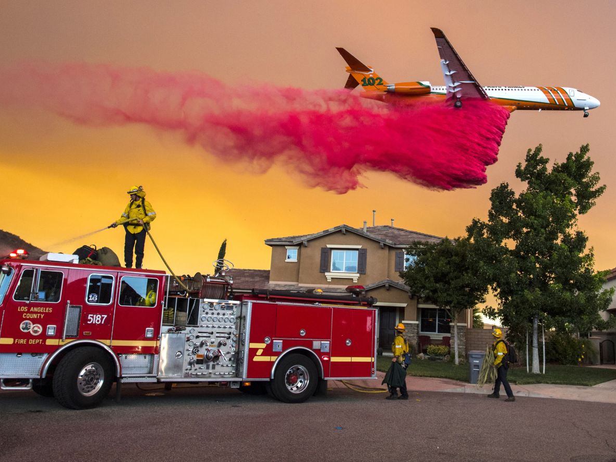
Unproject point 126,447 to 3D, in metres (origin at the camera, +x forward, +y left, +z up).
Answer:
(7.22, 2.39, -2.85)

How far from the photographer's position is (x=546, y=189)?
24139mm

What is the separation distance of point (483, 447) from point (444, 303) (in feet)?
60.9

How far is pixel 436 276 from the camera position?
26.5 m

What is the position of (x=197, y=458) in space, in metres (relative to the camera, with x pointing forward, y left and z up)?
(6.83, 1.38, -2.84)

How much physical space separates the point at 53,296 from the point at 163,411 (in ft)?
9.45

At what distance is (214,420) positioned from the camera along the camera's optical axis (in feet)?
30.7

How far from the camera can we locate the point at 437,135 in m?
18.7

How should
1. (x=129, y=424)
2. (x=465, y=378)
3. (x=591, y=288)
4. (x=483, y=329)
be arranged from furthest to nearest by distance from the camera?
(x=483, y=329), (x=591, y=288), (x=465, y=378), (x=129, y=424)

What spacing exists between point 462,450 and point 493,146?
13.2m

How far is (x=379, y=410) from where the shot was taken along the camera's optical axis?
449 inches

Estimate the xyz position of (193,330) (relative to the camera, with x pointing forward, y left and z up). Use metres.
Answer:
(11.17, 2.33, -2.04)

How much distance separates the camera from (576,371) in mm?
23167

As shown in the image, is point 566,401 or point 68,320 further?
point 566,401

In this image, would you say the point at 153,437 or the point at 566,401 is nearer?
the point at 153,437

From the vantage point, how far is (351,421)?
9.95 m

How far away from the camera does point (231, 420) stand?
31.2 feet

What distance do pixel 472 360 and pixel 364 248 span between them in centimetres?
1560

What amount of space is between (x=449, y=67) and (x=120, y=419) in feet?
53.9

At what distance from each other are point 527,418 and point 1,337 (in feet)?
32.7

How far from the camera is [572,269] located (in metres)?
22.0

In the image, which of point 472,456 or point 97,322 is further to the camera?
point 97,322

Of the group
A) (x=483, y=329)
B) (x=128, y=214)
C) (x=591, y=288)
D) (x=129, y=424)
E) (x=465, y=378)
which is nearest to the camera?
(x=129, y=424)
